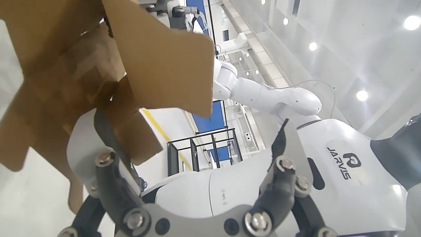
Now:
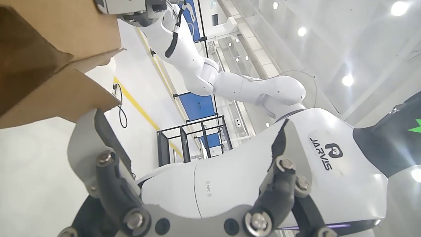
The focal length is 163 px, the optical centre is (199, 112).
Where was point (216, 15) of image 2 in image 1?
[226, 31]
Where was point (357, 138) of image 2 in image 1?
[375, 149]
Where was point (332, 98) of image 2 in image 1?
[346, 113]
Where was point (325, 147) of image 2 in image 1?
[343, 156]
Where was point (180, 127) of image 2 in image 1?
[190, 139]
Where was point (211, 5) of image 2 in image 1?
[222, 22]
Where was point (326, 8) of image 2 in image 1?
[337, 24]
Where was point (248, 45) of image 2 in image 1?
[259, 59]
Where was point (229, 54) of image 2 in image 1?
[239, 68]
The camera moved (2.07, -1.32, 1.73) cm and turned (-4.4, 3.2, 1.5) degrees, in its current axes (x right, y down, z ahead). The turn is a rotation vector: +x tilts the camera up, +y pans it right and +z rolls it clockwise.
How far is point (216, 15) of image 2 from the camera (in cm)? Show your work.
Same point in image 1: (226, 31)
Lens distortion: small
Corrected for the turn = (226, 31) rotated by (4.4, -3.2, -1.5) degrees = (215, 15)
Shift in x = 215 - 216 = -1 px, too small to triangulate
Depth ≈ 587.1 cm
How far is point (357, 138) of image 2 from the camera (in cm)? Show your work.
Same point in image 1: (375, 149)
Lens distortion: too large to triangulate
Depth ≈ 34.8 cm
